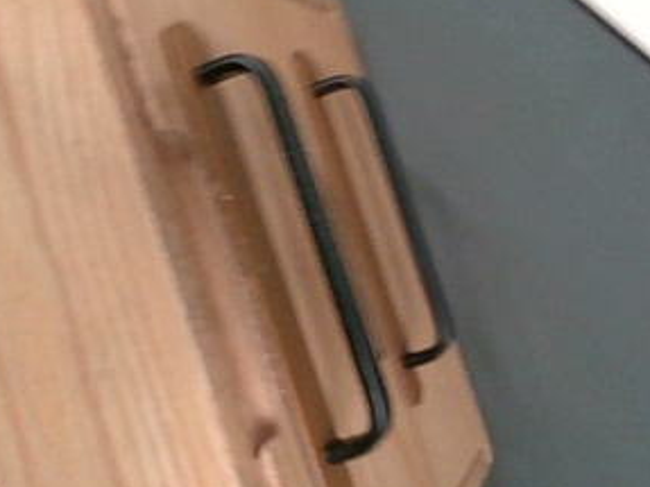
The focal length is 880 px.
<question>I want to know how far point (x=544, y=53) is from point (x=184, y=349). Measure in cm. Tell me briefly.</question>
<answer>A string stretched from point (x=544, y=53) to point (x=184, y=349) would measure 37.9 centimeters.</answer>
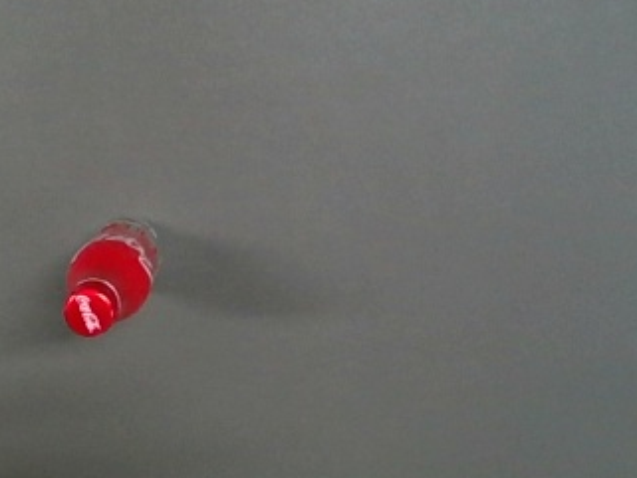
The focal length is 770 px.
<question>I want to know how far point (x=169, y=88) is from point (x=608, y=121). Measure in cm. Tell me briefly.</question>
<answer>A string stretched from point (x=169, y=88) to point (x=608, y=121) would measure 33.4 centimeters.</answer>
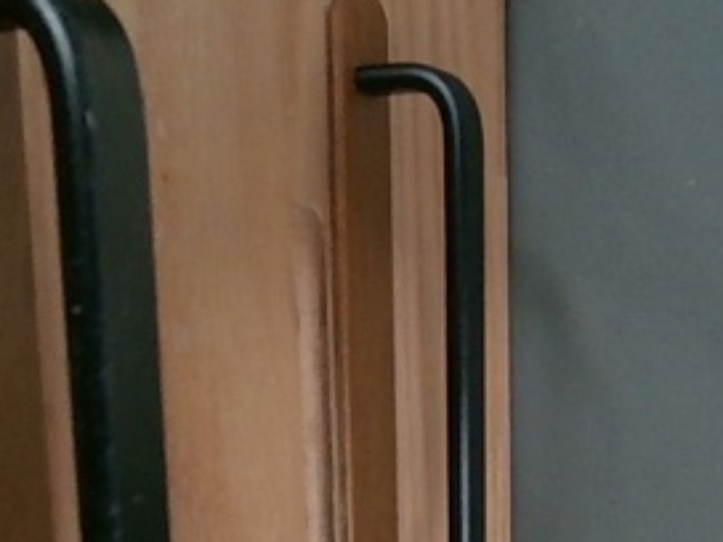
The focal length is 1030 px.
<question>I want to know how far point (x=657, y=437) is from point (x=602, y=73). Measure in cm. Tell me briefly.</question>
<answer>A string stretched from point (x=657, y=437) to point (x=602, y=73) would measure 13.7 centimeters.</answer>
